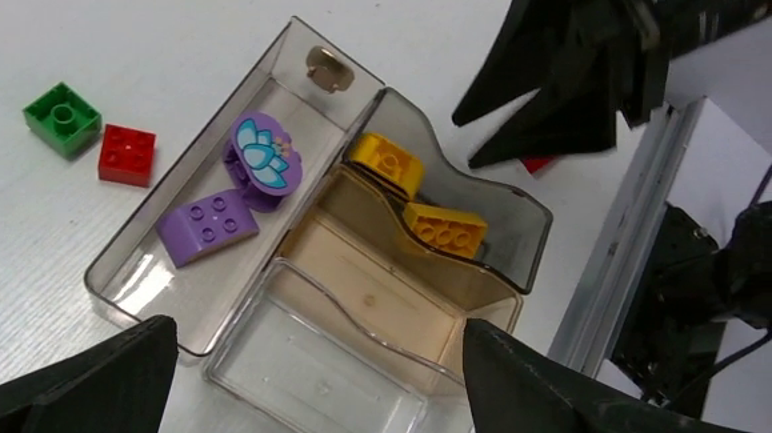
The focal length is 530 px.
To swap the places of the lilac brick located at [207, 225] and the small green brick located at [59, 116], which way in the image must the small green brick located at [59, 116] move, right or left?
Right

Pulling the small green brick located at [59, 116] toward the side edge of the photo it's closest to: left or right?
Left

